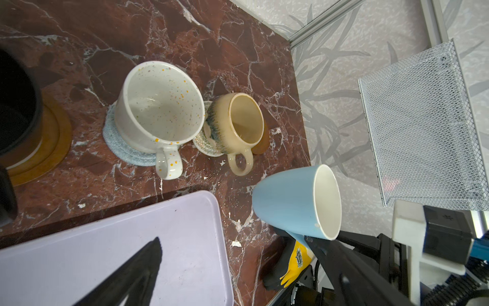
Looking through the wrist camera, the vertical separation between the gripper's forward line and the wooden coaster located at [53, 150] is 0.5 cm up.
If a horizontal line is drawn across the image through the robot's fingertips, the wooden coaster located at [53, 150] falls above it.
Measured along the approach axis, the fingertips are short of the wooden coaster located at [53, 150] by 11.2 cm.
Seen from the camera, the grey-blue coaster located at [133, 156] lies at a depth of 24.6 cm.
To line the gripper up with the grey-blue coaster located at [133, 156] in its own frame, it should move 15.5 cm left and 2.7 cm down.
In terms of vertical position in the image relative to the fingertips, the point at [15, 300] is further down.
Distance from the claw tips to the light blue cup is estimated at 12.5 cm.
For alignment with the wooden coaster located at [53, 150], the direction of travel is left.
